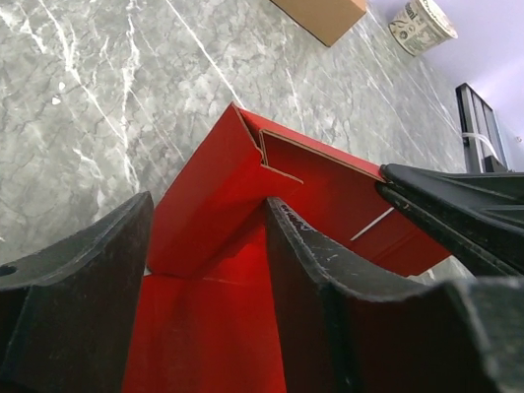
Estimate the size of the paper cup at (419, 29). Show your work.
Real size: about 8.3 cm
Opposite edges: (402, 47), (441, 8)
Size in pixels = sqrt((441 - 402)^2 + (47 - 8)^2) = 55 px
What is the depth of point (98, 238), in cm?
9.8
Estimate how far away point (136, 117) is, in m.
0.217
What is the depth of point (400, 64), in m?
0.523
